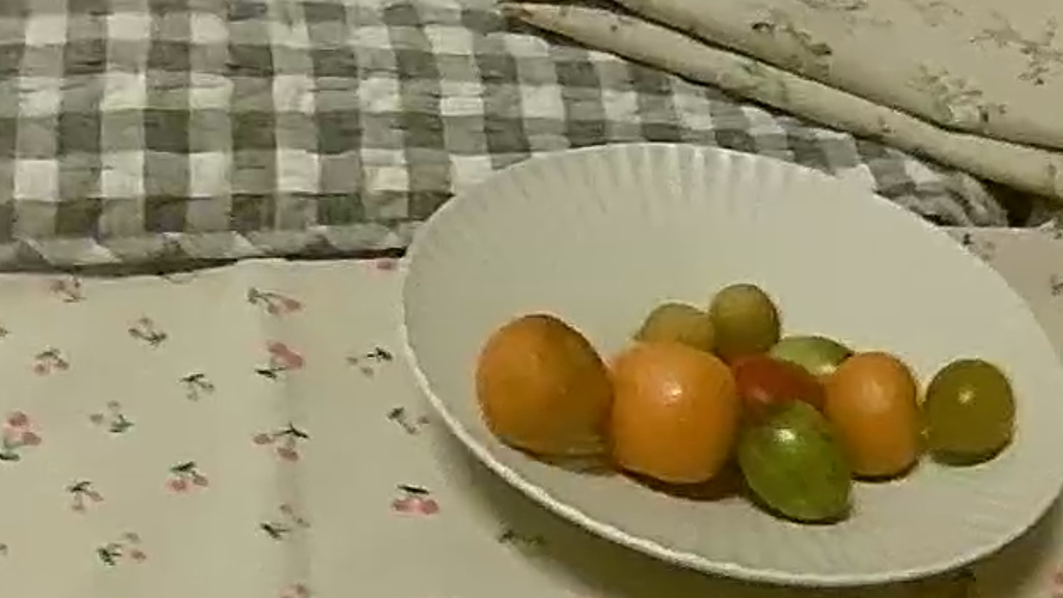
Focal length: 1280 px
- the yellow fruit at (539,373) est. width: 3.7cm.
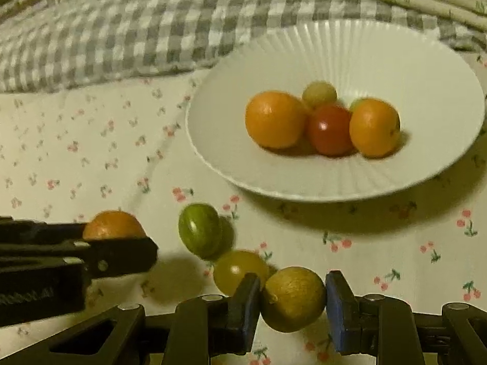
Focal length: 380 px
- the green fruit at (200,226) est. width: 2.8cm.
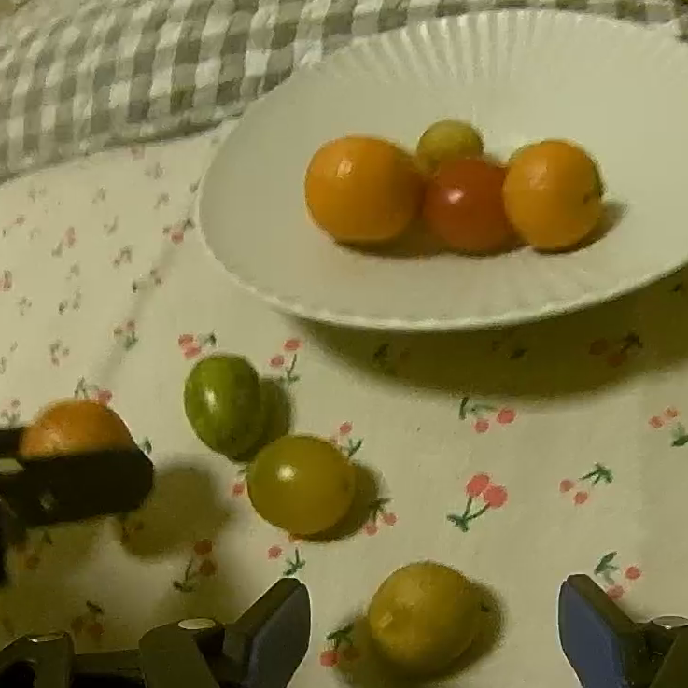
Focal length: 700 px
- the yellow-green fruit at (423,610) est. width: 2.7cm.
